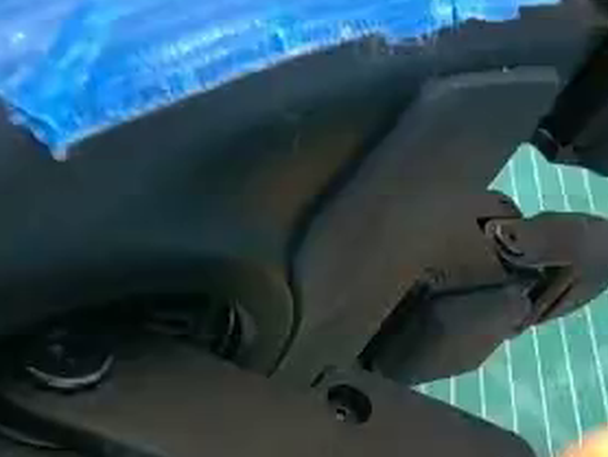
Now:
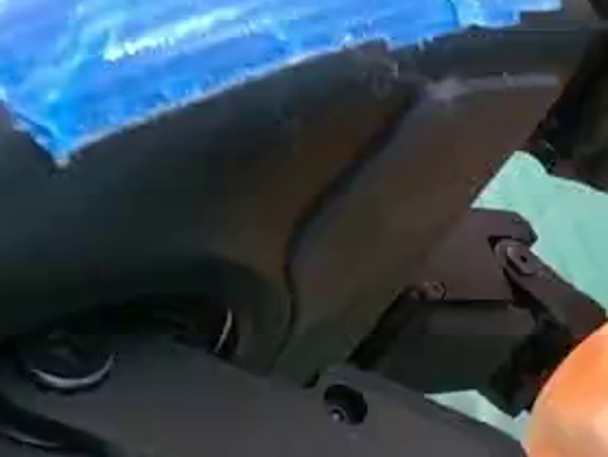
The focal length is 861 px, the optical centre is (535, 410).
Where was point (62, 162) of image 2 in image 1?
on the gripper
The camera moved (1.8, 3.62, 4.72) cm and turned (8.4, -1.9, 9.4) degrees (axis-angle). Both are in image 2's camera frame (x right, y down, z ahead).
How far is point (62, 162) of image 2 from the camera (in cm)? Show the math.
Same point in image 1: it moves with the camera, so can't triangulate
Estimated depth ≈ 5.2 cm
